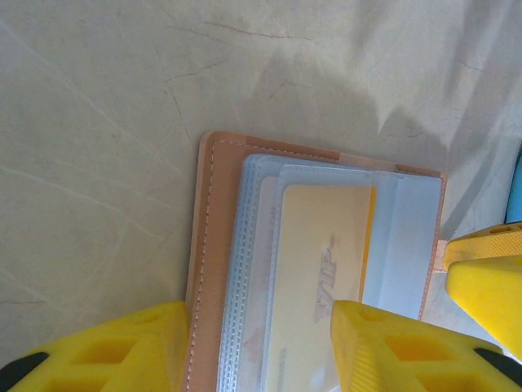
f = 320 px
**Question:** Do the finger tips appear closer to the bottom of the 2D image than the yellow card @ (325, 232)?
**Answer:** Yes.

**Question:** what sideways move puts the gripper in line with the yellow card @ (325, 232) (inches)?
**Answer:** 1.0 inches to the right, roughly.

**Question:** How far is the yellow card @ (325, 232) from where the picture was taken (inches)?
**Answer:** 4.6 inches from the camera.

